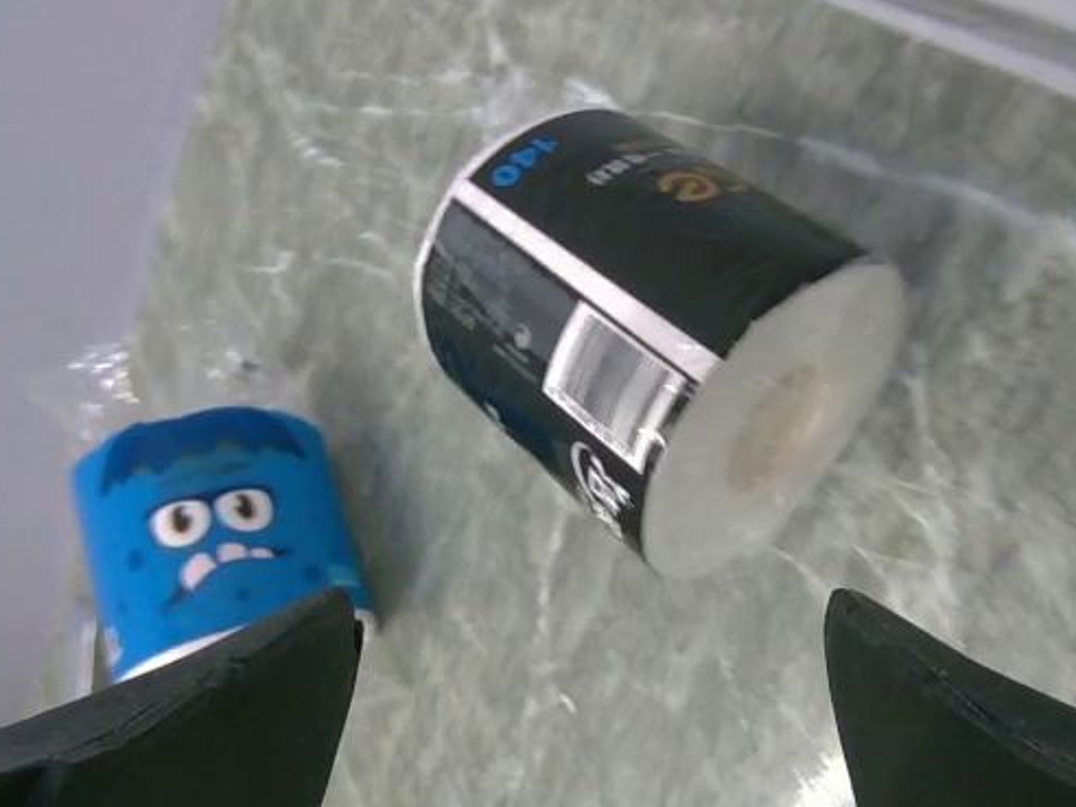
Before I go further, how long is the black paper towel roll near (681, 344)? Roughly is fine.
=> Around 133 mm, longest side.
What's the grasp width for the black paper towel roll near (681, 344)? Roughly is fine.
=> I'd put it at 88 mm.
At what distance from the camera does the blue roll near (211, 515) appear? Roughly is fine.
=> Roughly 347 mm.
